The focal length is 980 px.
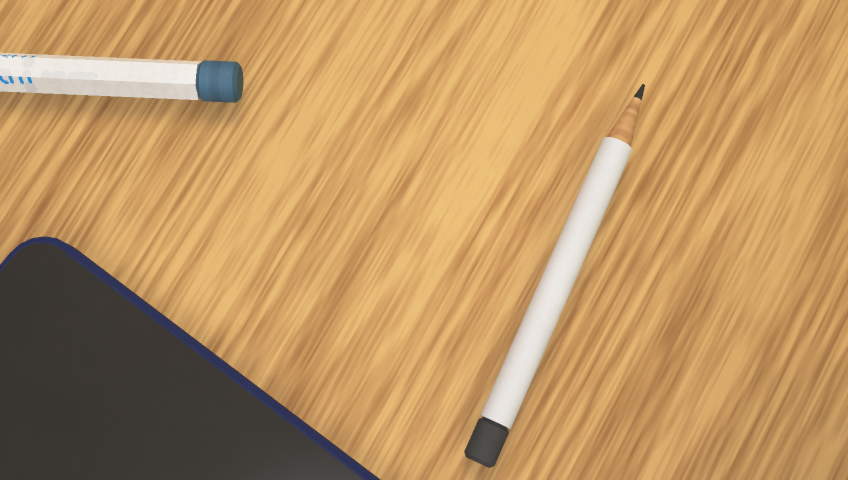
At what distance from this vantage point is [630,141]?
0.260 metres

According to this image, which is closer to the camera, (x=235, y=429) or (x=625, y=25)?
(x=235, y=429)

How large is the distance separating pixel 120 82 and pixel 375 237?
7.9cm

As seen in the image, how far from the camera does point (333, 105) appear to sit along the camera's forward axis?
0.268 metres

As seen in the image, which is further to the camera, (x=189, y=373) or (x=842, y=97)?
(x=842, y=97)

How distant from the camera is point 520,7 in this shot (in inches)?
10.77

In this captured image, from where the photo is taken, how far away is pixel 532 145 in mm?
266

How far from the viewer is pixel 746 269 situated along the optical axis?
0.850ft

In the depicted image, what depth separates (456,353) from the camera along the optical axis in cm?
25.5

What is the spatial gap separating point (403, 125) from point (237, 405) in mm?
86

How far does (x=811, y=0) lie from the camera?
27.3 centimetres

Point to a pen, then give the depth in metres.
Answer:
(553, 289), 0.250 metres

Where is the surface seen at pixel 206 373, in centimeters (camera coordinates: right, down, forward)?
(-5.4, 3.3, 24.6)

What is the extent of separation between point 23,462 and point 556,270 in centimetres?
14.1

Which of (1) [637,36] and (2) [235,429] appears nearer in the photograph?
(2) [235,429]

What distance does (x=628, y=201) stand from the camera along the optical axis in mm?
263

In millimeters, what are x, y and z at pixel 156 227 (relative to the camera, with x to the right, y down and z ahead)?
(-71, -3, 262)

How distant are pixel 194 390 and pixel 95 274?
4.0cm
